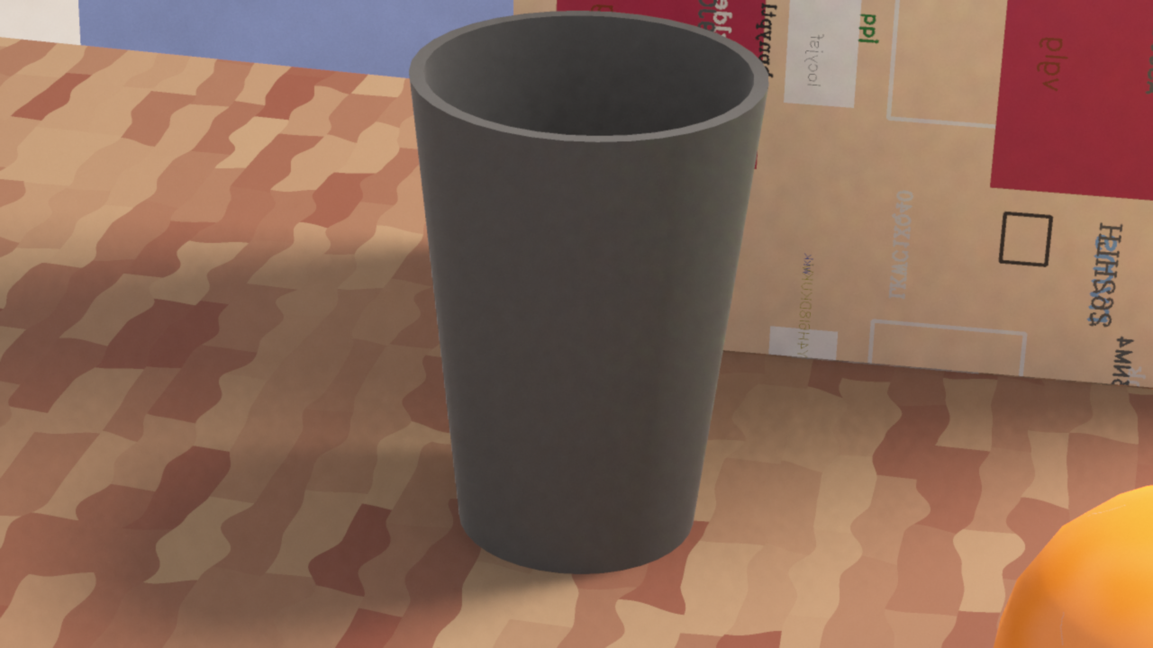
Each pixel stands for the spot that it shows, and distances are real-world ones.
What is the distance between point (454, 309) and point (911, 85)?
138 mm

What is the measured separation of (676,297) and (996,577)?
9.7 cm

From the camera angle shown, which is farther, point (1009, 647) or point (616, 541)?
point (616, 541)

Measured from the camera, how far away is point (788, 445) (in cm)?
68.0

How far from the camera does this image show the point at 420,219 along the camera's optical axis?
31.05 inches

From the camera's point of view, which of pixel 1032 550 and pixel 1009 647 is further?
pixel 1032 550

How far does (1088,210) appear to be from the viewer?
0.691 metres

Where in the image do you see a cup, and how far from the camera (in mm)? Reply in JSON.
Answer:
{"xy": [583, 271], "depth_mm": 586}

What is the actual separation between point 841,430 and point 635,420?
9.4cm

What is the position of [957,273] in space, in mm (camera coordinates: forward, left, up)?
(703, -91, 12)

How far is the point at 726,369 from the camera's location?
71.4cm

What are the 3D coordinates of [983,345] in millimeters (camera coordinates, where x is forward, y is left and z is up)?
(710, -98, -5)

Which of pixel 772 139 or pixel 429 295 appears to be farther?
pixel 429 295

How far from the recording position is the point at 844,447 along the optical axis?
2.229 ft

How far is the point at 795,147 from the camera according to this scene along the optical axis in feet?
2.281

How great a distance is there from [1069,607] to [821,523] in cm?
14.4

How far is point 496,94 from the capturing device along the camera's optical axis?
2.076 ft

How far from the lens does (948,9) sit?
675 mm
